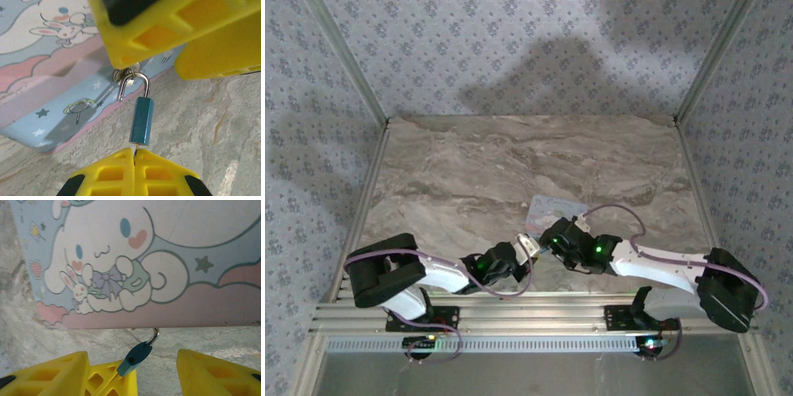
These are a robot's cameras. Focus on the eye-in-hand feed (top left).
Checking: how far is the marble table at x=204, y=134 from point x=114, y=111? [cm]
They're about 8.0 cm apart.
Checking: how far is point x=238, y=115 from the small hasp at x=124, y=75? [cm]
They're about 11.4 cm apart.
Checking: how far is point x=118, y=133 from the padlock at x=141, y=122? [cm]
They're about 5.6 cm apart.
Checking: how far is point x=77, y=173 from point x=250, y=151? [cm]
They're about 13.3 cm apart.
Checking: how far is point x=198, y=50 from point x=34, y=179? [cm]
They're about 13.8 cm apart.
From the camera, how far is the marble table at x=204, y=134? [cm]
13.4 cm or so.
What's the camera's distance to the small hasp at x=124, y=75? [cm]
I'd estimate 10.2 cm.
So which is further, point x=77, y=173 or point x=34, y=179?
My answer is point x=34, y=179.
